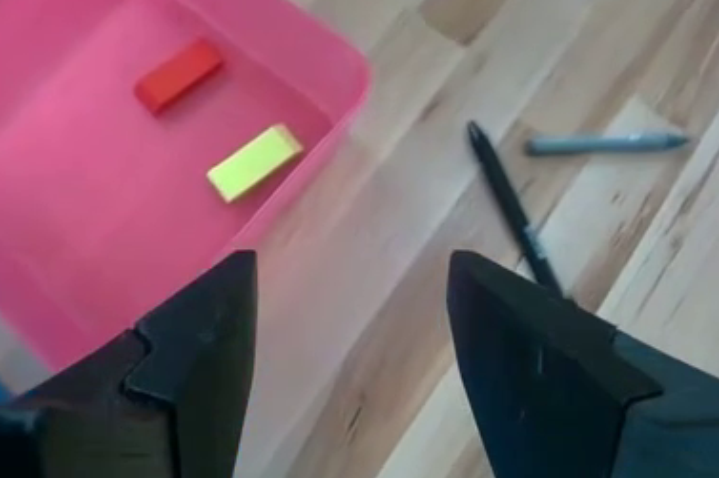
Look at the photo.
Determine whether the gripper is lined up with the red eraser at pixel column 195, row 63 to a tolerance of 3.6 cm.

no

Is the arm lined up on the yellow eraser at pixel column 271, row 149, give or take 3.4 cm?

no

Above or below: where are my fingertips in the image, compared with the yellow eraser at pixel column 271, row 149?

The fingertips appear below the yellow eraser at pixel column 271, row 149 in the image.

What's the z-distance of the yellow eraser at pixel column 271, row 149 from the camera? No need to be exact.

Relative to the camera, the yellow eraser at pixel column 271, row 149 sits at a depth of 33 cm.

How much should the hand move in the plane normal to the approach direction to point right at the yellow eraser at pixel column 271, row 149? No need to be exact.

To line the gripper up with the yellow eraser at pixel column 271, row 149 in its own frame, it should move 3 cm to the left and 4 cm down.

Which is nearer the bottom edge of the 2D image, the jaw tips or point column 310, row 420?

Point column 310, row 420 is closer to the bottom edge than the jaw tips.

